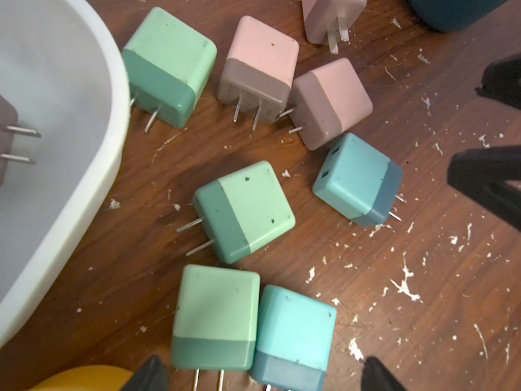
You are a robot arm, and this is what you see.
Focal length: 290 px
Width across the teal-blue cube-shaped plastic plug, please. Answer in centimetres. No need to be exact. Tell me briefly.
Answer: About 4 cm.
